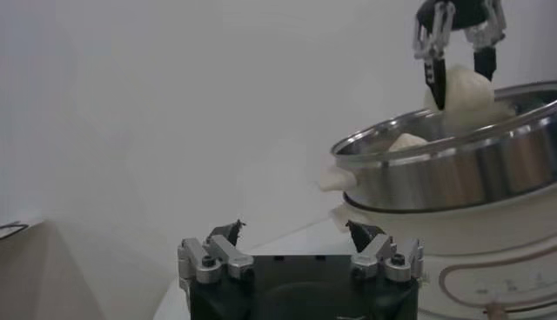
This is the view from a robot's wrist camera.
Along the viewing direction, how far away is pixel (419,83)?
763 mm
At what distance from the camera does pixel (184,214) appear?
683 mm
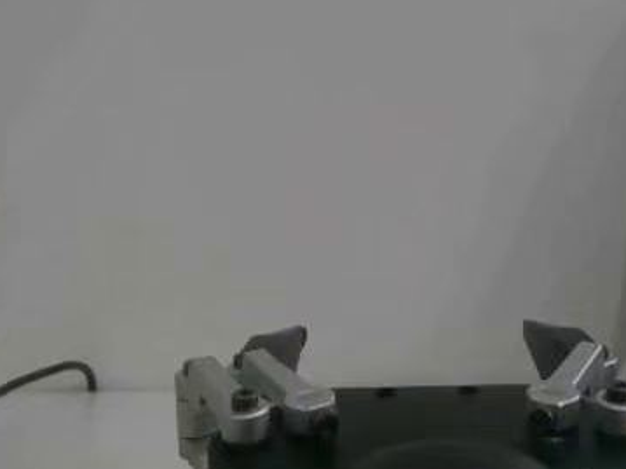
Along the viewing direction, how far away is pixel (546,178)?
677 mm
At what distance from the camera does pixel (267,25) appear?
599 mm
